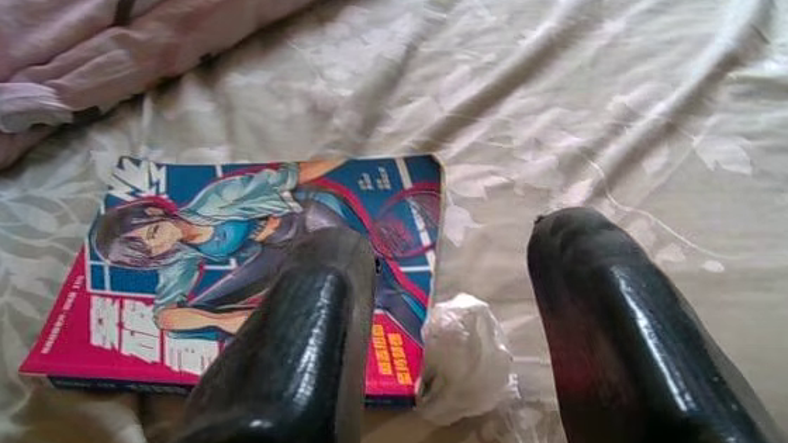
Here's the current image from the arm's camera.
Before I do anything, I need to know how wide the white tissue seen at (x=467, y=367) is. Answer in cm. A rough figure will do.

4

What would the white tissue seen at (x=467, y=367) measure tip to tip? Answer in cm. A rough figure will do.

6

What's the range from the camera to the white tissue seen at (x=467, y=367)? Answer in cm. A rough figure will do.

27

I want to know how far the book seen at (x=183, y=252) is from the camera. Answer in cm. A rough figure will do.

31

